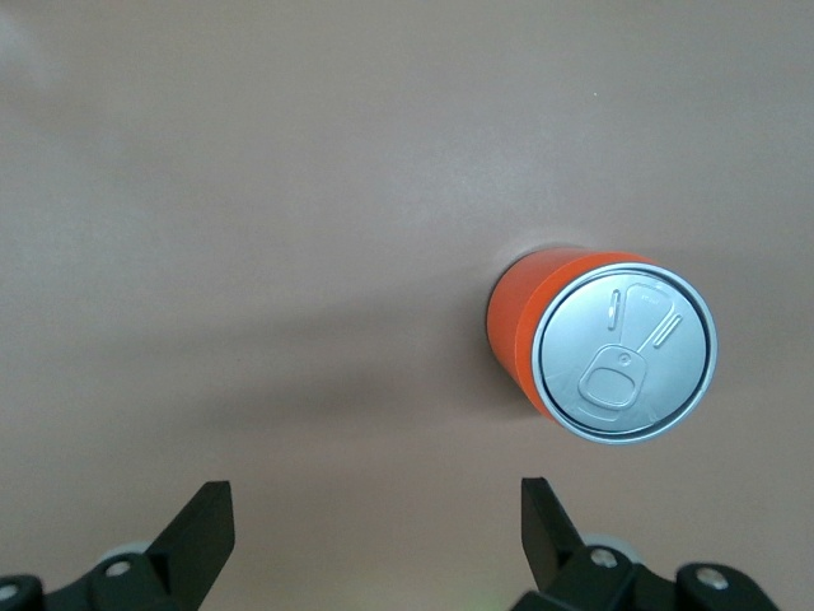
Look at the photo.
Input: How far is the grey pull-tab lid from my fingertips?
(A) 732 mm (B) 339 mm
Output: (B) 339 mm
